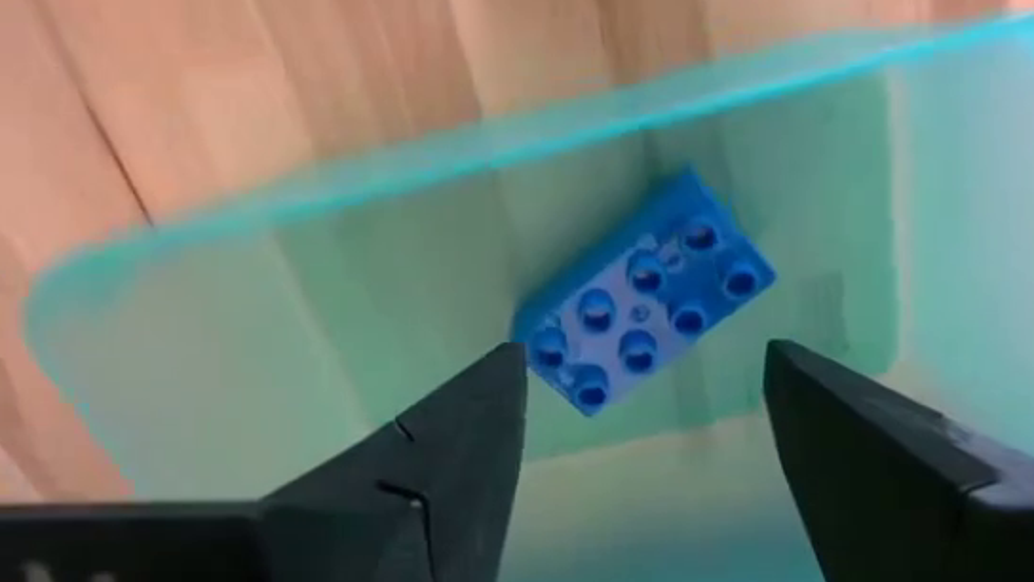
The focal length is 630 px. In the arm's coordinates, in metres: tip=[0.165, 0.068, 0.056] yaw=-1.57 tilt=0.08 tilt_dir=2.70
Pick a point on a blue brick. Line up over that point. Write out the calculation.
Blue brick: at (645, 318)
Going straight down, the gripper lands at: (653, 268)
Offset right in the image: about -0.002 m
Offset up in the image: about -0.014 m
Image right, in the arm's axes = (cos(yaw), sin(yaw)) = (cos(-1.57), sin(-1.57)) = (0.001, -1.000)
Image up, in the arm's axes = (-sin(yaw), cos(yaw)) = (1.000, 0.001)
Move = offset right * image right + offset up * image up = -0.002 * (0.001, -1.000) + (-0.014) * (1.000, 0.001) = (-0.014, 0.002) m
Target = tip + move = (0.165, 0.068) + (-0.014, 0.002) = (0.151, 0.070) m
Distance to move = sqrt((-0.014)^2 + 0.002^2) = 0.014 m
Already lined up (within 0.02 m)? 0.014 < 0.02, so yes
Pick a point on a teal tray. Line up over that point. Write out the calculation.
Teal tray: at (987, 238)
Going straight down, the gripper lands at: (653, 268)
Offset right in the image: about 0.095 m
Offset up in the image: about -0.003 m
Image right, in the arm's axes = (cos(yaw), sin(yaw)) = (cos(-1.57), sin(-1.57)) = (0.001, -1.000)
Image up, in the arm's axes = (-sin(yaw), cos(yaw)) = (1.000, 0.001)
Move = offset right * image right + offset up * image up = 0.095 * (0.001, -1.000) + (-0.003) * (1.000, 0.001) = (-0.003, -0.095) m
Target = tip + move = (0.165, 0.068) + (-0.003, -0.095) = (0.162, -0.027) m
Distance to move = sqrt((-0.003)^2 + (-0.095)^2) = 0.095 m
Already lined up (within 0.02 m)? 0.095 >= 0.02, so no
